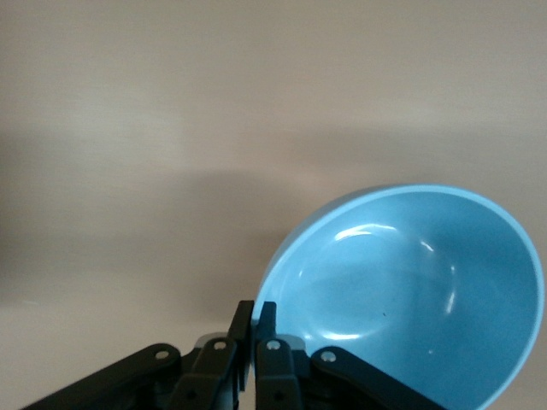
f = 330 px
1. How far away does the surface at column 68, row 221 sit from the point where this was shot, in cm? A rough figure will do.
roughly 28 centimetres
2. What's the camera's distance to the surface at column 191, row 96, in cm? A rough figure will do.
roughly 26 centimetres
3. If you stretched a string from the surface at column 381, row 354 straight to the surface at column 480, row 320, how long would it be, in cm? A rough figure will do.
roughly 5 centimetres
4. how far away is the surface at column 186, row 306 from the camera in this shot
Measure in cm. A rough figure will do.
roughly 30 centimetres
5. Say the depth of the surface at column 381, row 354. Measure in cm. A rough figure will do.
roughly 18 centimetres
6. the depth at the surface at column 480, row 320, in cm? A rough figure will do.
roughly 16 centimetres
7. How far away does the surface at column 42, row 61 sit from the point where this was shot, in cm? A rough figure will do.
roughly 25 centimetres
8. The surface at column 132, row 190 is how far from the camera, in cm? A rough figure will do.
roughly 28 centimetres
